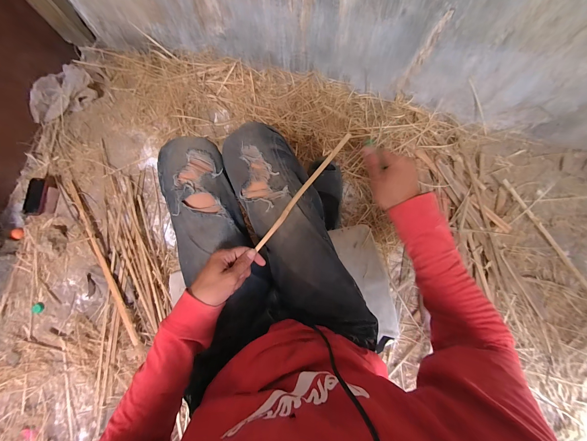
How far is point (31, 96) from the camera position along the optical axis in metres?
0.90

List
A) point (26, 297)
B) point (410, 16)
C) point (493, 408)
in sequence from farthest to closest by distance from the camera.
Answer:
point (26, 297), point (410, 16), point (493, 408)

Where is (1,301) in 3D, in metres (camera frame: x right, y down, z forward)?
(-1.021, 0.285, 0.872)

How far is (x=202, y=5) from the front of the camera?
0.78 metres

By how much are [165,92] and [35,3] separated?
0.46 metres

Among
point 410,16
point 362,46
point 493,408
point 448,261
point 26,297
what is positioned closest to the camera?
point 493,408

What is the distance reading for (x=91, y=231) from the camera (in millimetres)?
891

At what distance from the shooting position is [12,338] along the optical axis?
0.86 metres

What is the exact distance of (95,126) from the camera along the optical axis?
1.00 m

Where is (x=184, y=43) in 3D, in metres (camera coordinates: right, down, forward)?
(-0.406, -0.656, 0.929)

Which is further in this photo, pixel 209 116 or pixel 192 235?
pixel 209 116

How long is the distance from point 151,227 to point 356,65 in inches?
36.30

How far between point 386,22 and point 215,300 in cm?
84.1

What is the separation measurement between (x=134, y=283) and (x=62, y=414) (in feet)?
1.55

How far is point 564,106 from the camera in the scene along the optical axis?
2.578ft

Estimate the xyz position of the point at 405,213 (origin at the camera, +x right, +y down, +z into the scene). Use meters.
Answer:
(0.187, -0.012, 0.419)

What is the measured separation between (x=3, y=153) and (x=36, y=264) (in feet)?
1.46

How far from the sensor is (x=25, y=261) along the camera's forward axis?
894mm

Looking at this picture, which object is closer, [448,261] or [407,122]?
[448,261]

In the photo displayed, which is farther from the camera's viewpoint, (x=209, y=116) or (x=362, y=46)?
(x=209, y=116)

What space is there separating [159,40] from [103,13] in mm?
199

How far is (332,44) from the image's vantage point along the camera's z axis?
31.51 inches

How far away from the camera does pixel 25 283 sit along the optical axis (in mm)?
887
